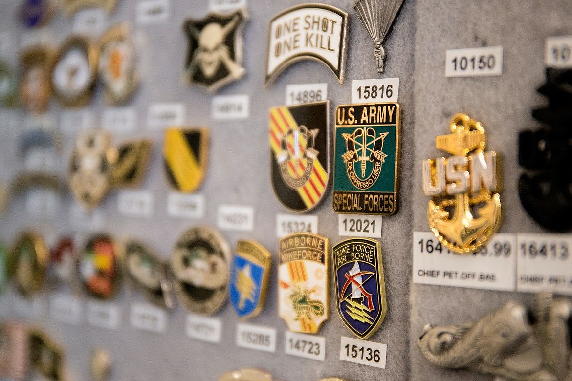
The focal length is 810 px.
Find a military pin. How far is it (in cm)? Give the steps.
Pixel: (463, 188)
Edge pixels: (463, 114), (464, 253)
Size in the image = √((464 − 463)² + (253 − 114)²) = 139 px
True size ≈ 3.1 cm
Depth = focal length × true size ÷ size in the image = 810 × 3.1 ÷ 139 = 18.1 cm
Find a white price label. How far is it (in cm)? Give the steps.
Pixel: (466, 266)
Edge pixels: (413, 261), (515, 265)
Size in the image = √((515 − 413)² + (265 − 261)²) = 102 px
True size ≈ 2.3 cm
Depth = focal length × true size ÷ size in the image = 810 × 2.3 ÷ 102 = 18.3 cm
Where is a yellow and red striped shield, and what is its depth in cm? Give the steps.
Pixel: (300, 154)
Edge pixels: (299, 211), (302, 104)
Size in the image = √((302 − 299)² + (211 − 104)²) = 107 px
True size ≈ 2.7 cm
Depth = focal length × true size ÷ size in the image = 810 × 2.7 ÷ 107 = 20.4 cm
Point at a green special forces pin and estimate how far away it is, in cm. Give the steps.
Pixel: (366, 158)
Edge pixels: (363, 213), (369, 104)
Size in the image = √((369 − 363)² + (213 − 104)²) = 109 px
True size ≈ 2.6 cm
Depth = focal length × true size ÷ size in the image = 810 × 2.6 ÷ 109 = 19.3 cm
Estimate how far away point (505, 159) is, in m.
0.177
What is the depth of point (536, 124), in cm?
17.4
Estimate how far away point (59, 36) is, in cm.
27.1
